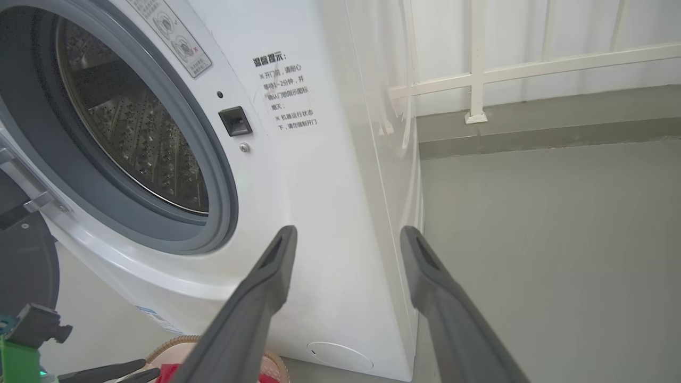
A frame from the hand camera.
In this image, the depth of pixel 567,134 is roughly 80.2 centimetres.
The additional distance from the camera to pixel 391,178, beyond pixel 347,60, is 11.9 centimetres.
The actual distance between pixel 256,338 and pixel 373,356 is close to 33.8 centimetres.
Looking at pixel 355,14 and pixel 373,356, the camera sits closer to pixel 355,14.
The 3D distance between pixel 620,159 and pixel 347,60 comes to 98.5 centimetres.
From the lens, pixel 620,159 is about 72.1 centimetres away.
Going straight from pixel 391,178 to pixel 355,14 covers 15.8 centimetres.
